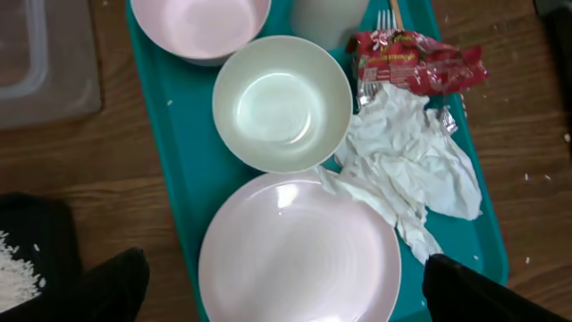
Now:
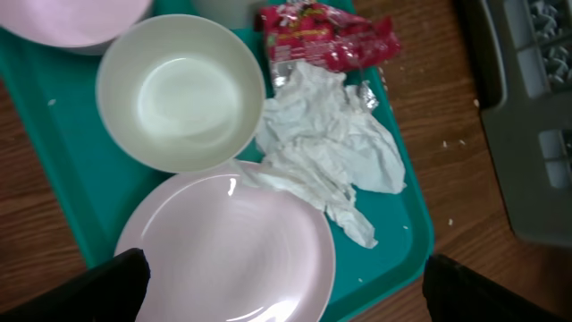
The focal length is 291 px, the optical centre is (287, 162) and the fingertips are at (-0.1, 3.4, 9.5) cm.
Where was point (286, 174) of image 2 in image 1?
[365, 186]
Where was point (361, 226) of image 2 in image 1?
[430, 247]
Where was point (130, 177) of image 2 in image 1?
[222, 172]
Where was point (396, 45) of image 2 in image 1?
[483, 73]
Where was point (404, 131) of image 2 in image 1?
[482, 159]
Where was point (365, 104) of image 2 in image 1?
[444, 128]
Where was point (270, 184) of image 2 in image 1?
[350, 193]
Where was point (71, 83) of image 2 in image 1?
[186, 88]
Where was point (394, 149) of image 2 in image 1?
[472, 175]
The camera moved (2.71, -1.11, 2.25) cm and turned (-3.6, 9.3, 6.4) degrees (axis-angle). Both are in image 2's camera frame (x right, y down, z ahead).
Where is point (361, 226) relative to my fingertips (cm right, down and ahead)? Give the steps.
Same point in image 1: (430, 247)
Lens distortion: small
Without the rotation = (430, 247) rotated by (3.6, -9.3, -6.4) degrees = (381, 210)
Shift in x = 381 − 361 = 20 px
Pixels from centre = 381 − 287 = 94 px
Depth = (focal length × move right − pixels from centre × move ahead) / shift = (291 × 2.71 − 94 × 2.25) / 20 = (788.61 − 211.5) / 20 = 577.11 / 20 = 28.9 cm
Right of the camera = (x − centre x) × depth / focal length = (361 − 287) × 28.9 / 291 = 7.3 cm
Down from the camera = (y − centre y) × depth / focal length = (226 − 162) × 28.9 / 291 = 6.4 cm
Offset = (right, down, depth) − fingertips = (7.3, 6.4, 28.9) − (-0.1, 3.4, 9.5) = (7.4, 3.0, 19.4) cm
Between the fingers? no
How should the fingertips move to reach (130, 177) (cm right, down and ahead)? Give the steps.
Same point in image 1: (222, 172)
Lens distortion: small
Without the rotation = (222, 172) rotated by (3.6, -9.3, -6.4) degrees = (171, 164)
Shift in x = 171 − 130 = 41 px
Pixels from centre = 171 − 287 = -116 px
Depth = (focal length × move right − pixels from centre × move ahead) / shift = (291 × 2.71 − (-116) × 2.25) / 41 = (788.61 − (-261)) / 41 = 1049.61 / 41 = 25.6 cm
Right of the camera = (x − centre x) × depth / focal length = (130 − 287) × 25.6 / 291 = -13.8 cm
Down from the camera = (y − centre y) × depth / focal length = (177 − 162) × 25.6 / 291 = 1.3 cm
Offset = (right, down, depth) − fingertips = (-13.8, 1.3, 25.6) − (-0.1, 3.4, 9.5) = (-13.7, -2.1, 16.1) cm
Between the fingers? no
